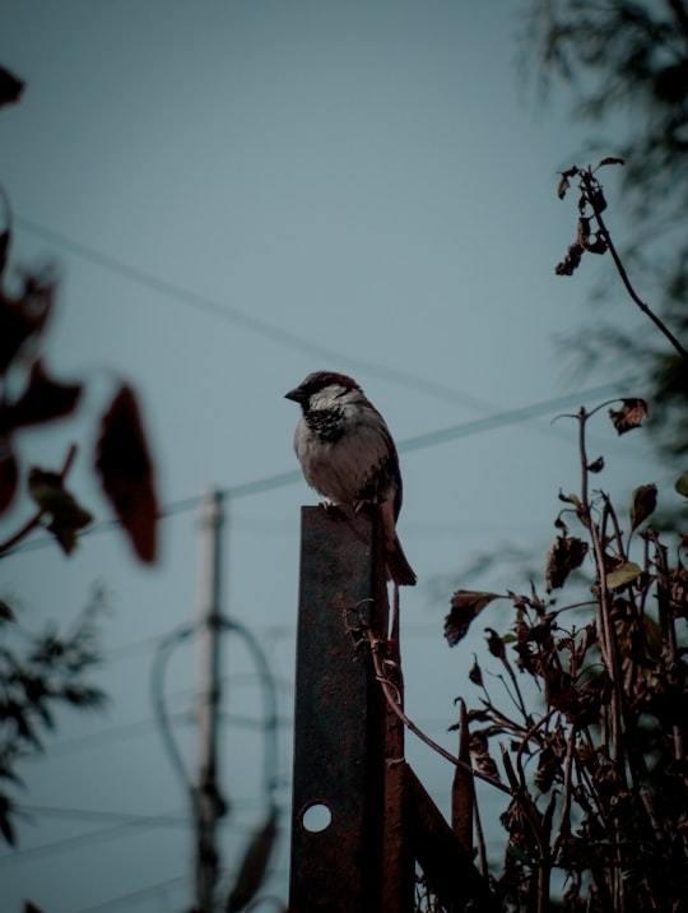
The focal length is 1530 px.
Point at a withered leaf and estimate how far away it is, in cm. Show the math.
Position in the image: (129, 472)
Opposite edges: (120, 388), (144, 561)
Size in pixels = sqrt((144 - 120)^2 + (561 - 388)^2) = 175 px
Actual size: about 7.8 cm
Depth = focal length * actual size / size in pixels = 1530 * 7.8 / 175 = 68.2 cm
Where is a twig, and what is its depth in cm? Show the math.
Position in the image: (400, 713)
Opposite edges: (349, 610), (507, 795)
Size in pixels = sqrt((507 - 349)^2 + (795 - 610)^2) = 243 px
Actual size: about 15.4 cm
Depth = focal length * actual size / size in pixels = 1530 * 15.4 / 243 = 97.0 cm
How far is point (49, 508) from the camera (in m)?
0.695
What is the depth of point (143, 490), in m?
0.678
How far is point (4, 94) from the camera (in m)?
0.692
